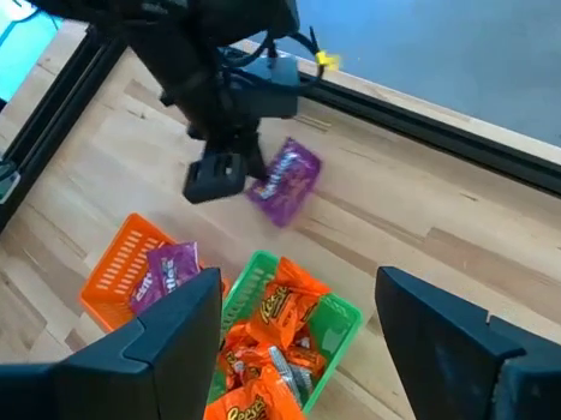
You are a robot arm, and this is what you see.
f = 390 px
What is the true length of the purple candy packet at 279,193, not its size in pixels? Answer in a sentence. I make the purple candy packet at 279,193 about 0.081 m.
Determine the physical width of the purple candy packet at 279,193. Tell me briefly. About 0.051 m across.
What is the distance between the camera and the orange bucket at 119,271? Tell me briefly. 0.444 m, roughly.
